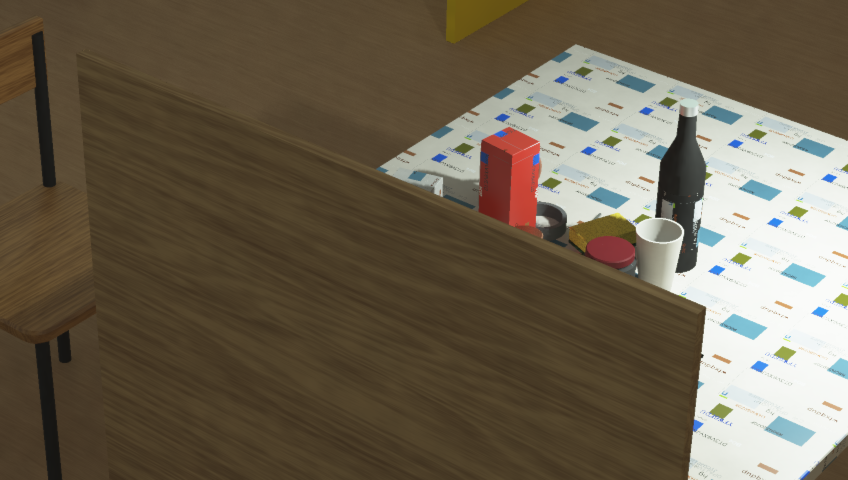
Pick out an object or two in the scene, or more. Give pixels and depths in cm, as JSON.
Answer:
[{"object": "sponge", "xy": [602, 229], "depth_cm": 356.9}, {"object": "cup", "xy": [658, 250], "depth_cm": 340.0}]

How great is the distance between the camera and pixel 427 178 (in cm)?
362.7

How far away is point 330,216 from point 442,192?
79.7cm

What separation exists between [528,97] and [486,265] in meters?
1.34

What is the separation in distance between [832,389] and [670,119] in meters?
0.86

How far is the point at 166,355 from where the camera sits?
3.24 meters

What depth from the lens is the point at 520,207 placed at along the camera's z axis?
3.49 m

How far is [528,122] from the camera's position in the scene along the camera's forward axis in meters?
3.94

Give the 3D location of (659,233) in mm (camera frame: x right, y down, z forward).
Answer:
(386, -11, 3465)

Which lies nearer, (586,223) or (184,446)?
(184,446)

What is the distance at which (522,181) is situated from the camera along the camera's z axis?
11.368 feet

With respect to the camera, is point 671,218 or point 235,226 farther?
point 671,218

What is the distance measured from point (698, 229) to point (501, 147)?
14.08 inches

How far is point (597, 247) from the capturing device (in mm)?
3405

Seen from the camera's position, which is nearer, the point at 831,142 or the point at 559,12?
the point at 831,142

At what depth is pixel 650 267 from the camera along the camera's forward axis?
3.43 metres

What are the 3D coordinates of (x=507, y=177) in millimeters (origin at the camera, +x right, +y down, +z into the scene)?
(136, -102, 3445)

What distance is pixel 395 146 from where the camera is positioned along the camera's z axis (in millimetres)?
5601
